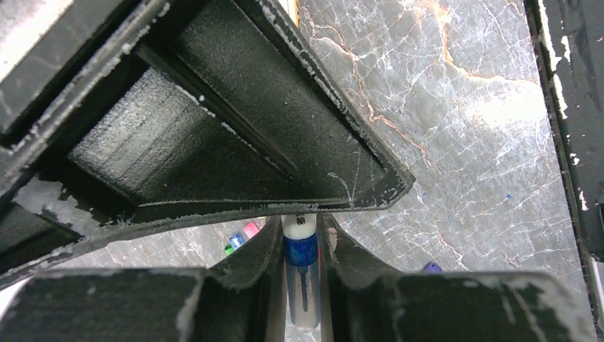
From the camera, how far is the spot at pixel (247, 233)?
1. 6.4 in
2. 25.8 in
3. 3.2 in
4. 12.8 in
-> 4
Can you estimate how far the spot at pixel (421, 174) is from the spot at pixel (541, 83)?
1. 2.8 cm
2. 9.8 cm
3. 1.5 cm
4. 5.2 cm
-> 2
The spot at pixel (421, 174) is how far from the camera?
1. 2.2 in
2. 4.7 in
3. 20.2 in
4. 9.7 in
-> 4
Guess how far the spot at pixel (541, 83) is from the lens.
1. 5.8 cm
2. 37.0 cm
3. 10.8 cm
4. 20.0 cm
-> 4
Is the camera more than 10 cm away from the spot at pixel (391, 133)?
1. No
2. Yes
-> 2
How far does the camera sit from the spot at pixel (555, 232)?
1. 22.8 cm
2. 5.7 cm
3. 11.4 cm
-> 1
